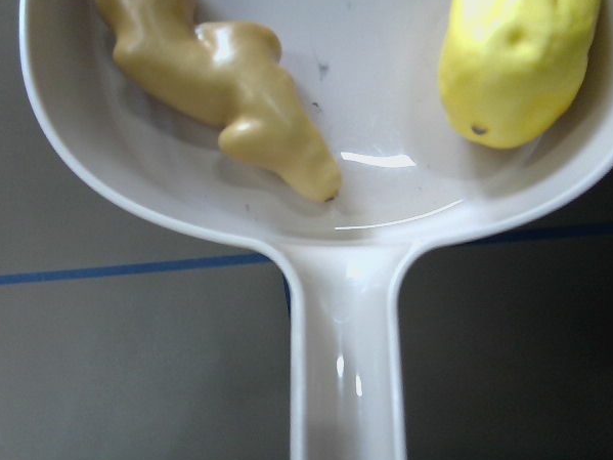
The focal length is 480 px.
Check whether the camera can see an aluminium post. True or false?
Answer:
False.
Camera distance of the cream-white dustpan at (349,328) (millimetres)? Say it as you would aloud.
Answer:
One hundred thirty-two millimetres.
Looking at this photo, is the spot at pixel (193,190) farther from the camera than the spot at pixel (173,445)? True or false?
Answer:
False.
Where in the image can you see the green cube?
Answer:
Not in frame.
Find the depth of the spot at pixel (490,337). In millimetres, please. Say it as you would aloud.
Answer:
Four hundred thirty millimetres.
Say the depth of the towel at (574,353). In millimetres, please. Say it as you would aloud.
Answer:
No towel visible.
